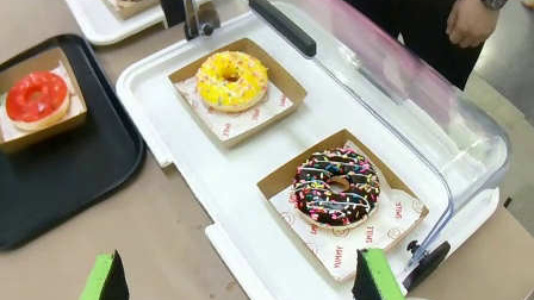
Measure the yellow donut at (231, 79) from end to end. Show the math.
True size ≈ 8.9 cm
Endpoints: (197, 81), (267, 81)
Apparent size = 267 − 197 = 70 px
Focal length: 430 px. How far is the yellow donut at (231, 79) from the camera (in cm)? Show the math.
Depth = focal length × true size ÷ apparent size = 430 × 8.9 ÷ 70 = 54.7 cm
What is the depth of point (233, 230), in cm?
44.7
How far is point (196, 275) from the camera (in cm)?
42.6
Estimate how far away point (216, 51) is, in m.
0.58
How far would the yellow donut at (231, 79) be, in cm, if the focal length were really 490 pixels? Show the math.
Depth = focal length × true size ÷ apparent size = 490 × 8.9 ÷ 70 = 62.3 cm
